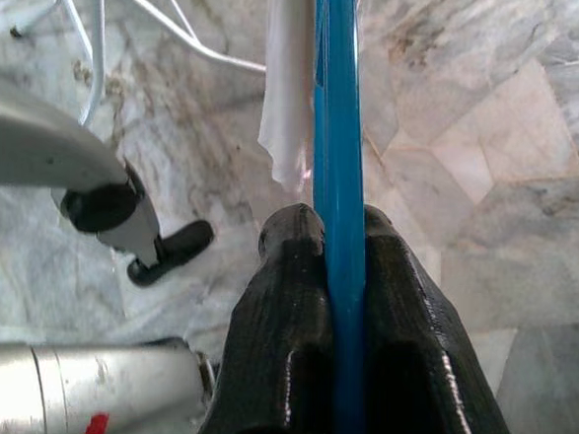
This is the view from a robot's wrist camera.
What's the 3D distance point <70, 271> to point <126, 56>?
0.548m
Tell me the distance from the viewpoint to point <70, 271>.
0.823m
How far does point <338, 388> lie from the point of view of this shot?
0.062m
